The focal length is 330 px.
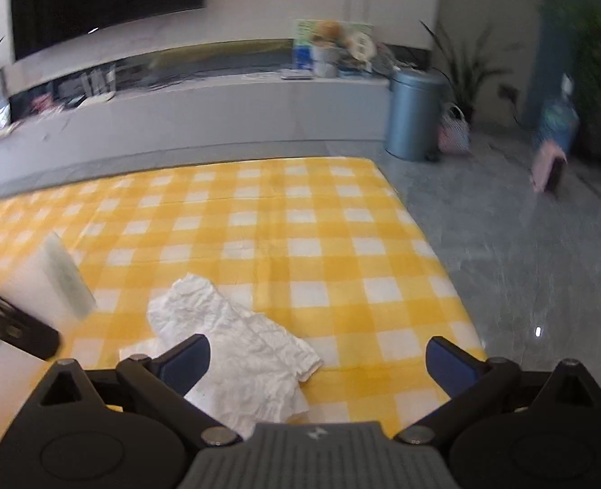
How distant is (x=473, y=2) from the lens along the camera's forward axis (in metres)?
1.34

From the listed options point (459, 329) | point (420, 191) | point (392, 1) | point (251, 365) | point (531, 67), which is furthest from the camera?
point (531, 67)

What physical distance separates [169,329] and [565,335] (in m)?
0.96

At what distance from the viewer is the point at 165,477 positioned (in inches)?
1.59

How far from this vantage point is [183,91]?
4.535 ft

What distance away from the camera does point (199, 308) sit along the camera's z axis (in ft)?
0.66

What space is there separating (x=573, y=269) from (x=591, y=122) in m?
1.53

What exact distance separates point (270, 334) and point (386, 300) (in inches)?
3.95

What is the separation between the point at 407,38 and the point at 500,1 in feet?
2.24

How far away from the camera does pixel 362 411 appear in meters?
0.19

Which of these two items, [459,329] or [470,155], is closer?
[459,329]

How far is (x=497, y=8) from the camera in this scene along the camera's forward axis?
134.9 centimetres

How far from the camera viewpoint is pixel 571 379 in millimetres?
61

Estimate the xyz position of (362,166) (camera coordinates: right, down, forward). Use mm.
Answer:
(86, -111, 463)

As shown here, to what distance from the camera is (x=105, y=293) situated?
270 mm

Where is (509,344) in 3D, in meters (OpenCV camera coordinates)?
(0.512, 0.244, 0.689)

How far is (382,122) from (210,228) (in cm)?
142.7

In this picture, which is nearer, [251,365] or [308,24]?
[251,365]

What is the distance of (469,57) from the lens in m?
1.55

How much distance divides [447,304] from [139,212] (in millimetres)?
348

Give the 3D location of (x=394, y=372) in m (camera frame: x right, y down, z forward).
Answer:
(0.064, 0.088, 0.215)

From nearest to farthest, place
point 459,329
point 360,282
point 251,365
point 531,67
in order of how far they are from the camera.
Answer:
point 251,365, point 459,329, point 360,282, point 531,67
